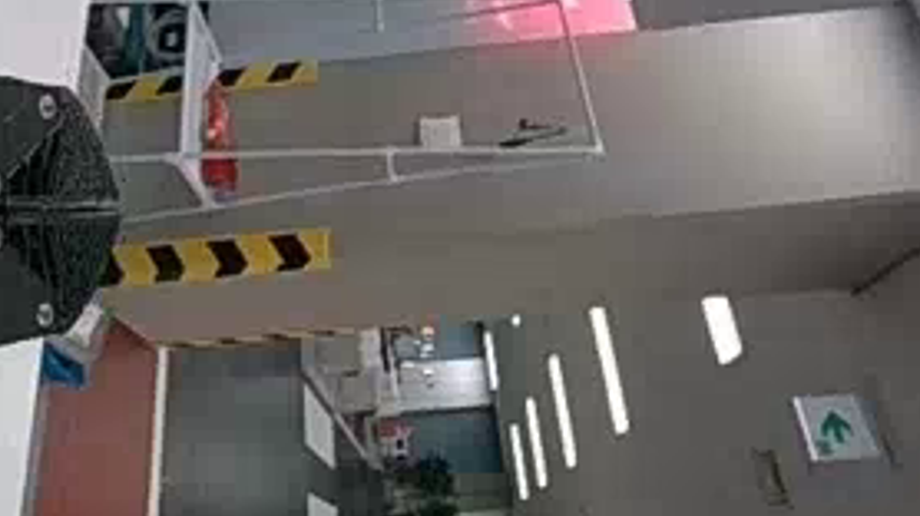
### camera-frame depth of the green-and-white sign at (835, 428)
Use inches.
Estimated at 102.1 inches.

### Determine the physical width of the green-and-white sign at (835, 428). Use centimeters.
Approximately 25.1 centimeters.

